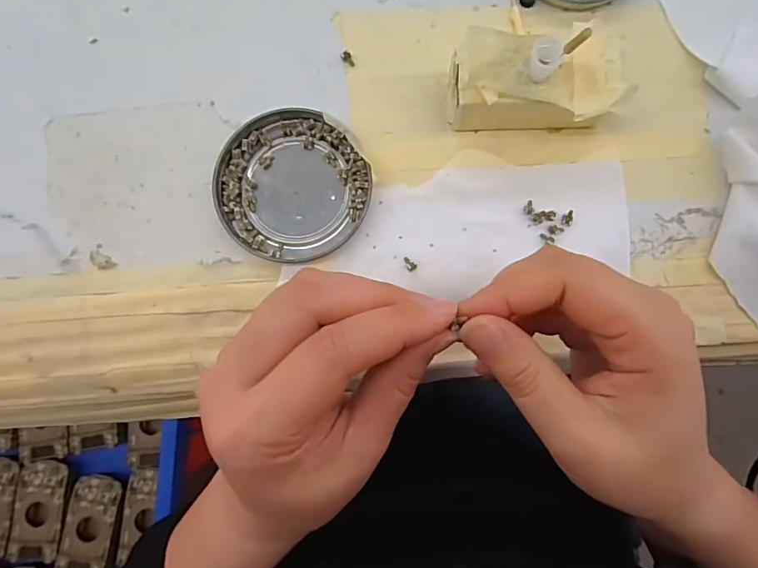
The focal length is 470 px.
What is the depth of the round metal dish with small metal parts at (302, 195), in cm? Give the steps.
Edge pixels: (212, 185), (372, 185)
Real span ≈ 8.4 cm
Span in the image = 372 - 212 = 160 px
Depth = focal length × real span / span in the image = 470 × 8.4 / 160 = 24.7 cm
